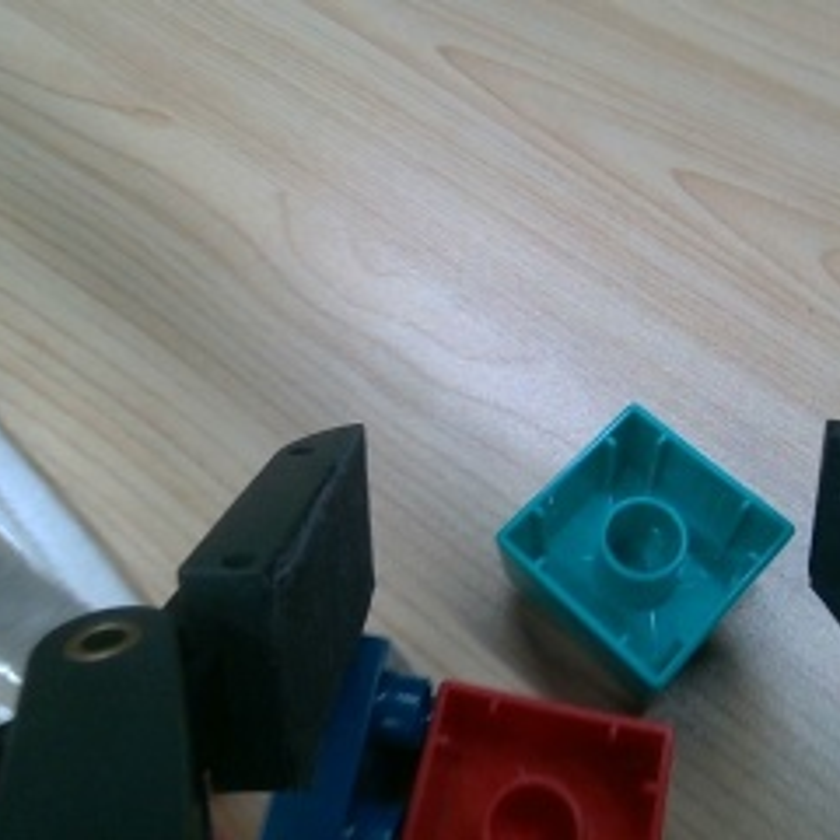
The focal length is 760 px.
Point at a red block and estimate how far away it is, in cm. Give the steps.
Position in the image: (540, 785)
Edges: (421, 759), (670, 759)
Apparent size = 670 - 421 = 249 px
True size ≈ 3.2 cm
Depth = focal length · true size / apparent size = 760 · 3.2 / 249 = 9.8 cm
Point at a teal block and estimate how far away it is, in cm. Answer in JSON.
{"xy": [645, 565], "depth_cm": 11.5}
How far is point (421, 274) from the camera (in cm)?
16.5
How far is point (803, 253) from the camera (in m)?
0.162
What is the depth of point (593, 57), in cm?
19.6
